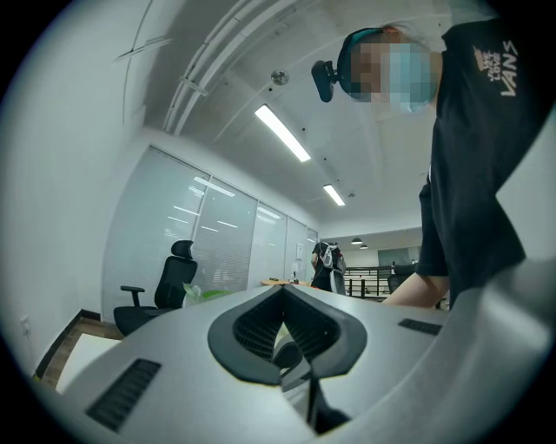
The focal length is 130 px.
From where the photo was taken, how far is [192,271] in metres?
1.002

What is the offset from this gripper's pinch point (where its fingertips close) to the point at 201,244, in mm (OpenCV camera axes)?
(-1191, 308, 1696)

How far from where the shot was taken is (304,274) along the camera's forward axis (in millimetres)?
3787

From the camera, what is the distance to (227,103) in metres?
1.863

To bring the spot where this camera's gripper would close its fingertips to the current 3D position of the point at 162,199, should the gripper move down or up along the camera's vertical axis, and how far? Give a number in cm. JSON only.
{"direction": "up", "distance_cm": 33.6}

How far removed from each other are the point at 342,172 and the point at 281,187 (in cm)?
190.2

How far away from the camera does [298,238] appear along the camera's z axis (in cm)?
381.7

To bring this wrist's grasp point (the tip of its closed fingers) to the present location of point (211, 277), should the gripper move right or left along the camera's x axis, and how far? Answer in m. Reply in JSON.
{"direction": "left", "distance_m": 1.070}

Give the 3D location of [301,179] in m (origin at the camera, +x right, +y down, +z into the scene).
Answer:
(0.702, -1.256, 3.929)

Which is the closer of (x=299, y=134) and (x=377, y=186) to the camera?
(x=299, y=134)

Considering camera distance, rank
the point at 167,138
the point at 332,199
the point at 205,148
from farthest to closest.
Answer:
the point at 332,199
the point at 205,148
the point at 167,138

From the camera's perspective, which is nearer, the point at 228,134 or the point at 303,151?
the point at 303,151

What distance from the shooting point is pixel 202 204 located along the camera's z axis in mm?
1910

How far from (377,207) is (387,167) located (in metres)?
1.807

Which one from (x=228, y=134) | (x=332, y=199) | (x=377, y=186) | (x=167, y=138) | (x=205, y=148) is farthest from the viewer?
(x=332, y=199)

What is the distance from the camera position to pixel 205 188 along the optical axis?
6.497 ft

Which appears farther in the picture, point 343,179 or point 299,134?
point 343,179

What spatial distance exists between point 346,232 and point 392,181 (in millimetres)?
2426

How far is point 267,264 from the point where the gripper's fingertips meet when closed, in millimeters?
2797

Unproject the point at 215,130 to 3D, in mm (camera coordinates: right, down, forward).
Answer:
(-1278, -1823, 2198)

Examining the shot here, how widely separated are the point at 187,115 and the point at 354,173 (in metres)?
4.159

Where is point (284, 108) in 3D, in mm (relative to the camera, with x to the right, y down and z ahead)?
(102, -2148, 2071)

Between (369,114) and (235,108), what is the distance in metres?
2.606

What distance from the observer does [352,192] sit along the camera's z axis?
435.8cm

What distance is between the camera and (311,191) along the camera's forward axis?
14.670 feet

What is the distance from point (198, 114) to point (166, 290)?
2.918 m

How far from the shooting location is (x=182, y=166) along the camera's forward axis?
1694mm
